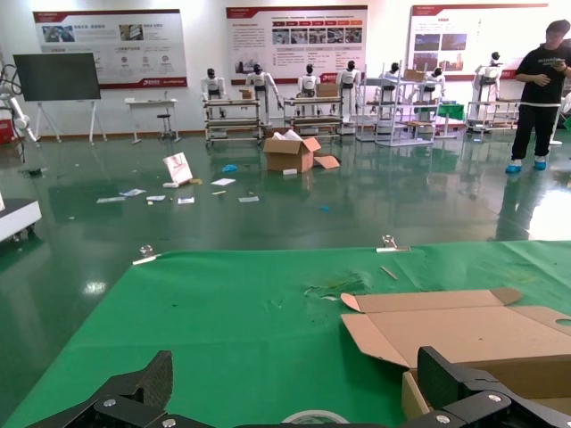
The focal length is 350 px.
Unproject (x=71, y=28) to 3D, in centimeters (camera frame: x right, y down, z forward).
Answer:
(-319.4, -277.4, 523.3)

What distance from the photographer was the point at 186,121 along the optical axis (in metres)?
6.004

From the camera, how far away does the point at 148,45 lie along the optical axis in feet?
17.733

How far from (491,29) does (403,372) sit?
6.696 m

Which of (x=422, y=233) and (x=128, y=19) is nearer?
(x=422, y=233)

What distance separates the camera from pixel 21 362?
4.633ft

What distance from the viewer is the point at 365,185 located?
370.7 cm

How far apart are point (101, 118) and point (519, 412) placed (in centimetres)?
679.0

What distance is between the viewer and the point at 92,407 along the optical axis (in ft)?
0.344

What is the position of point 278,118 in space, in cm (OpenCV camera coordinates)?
(-7.0, -155.1, 577.0)

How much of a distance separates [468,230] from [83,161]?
4.788 m

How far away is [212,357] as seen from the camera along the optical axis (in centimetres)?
51.2

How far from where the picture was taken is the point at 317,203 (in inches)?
129.58

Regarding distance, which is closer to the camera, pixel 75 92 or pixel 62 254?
pixel 62 254

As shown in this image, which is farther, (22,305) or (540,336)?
(22,305)

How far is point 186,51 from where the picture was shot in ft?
17.979

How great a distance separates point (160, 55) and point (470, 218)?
16.407ft
